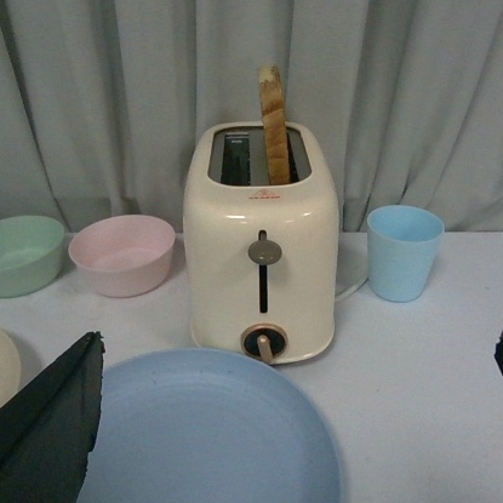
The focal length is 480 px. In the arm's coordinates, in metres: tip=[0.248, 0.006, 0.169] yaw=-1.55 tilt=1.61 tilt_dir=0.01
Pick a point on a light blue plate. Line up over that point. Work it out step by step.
Light blue plate: pixel (205, 433)
Where the gripper would land: below the picture
Gap right in the picture ≈ -0.042 m
Gap up in the picture ≈ 0.176 m
Picture right, in the arm's axes = (cos(yaw), sin(yaw)) = (cos(-1.55), sin(-1.55)) = (0.021, -1.000)
Picture up, in the arm's axes = (-sin(yaw), cos(yaw)) = (1.000, 0.021)
Move = gap right · picture right + gap up · picture up = -0.042 · (0.021, -1.000) + 0.176 · (1.000, 0.021) = (0.175, 0.046) m
New position = tip + move = (0.248, 0.006) + (0.175, 0.046) = (0.423, 0.052) m
Distance to move = √(0.175² + 0.046²) = 0.181 m
Already lined up (within 0.02 m)? 0.181 ≥ 0.02, so no
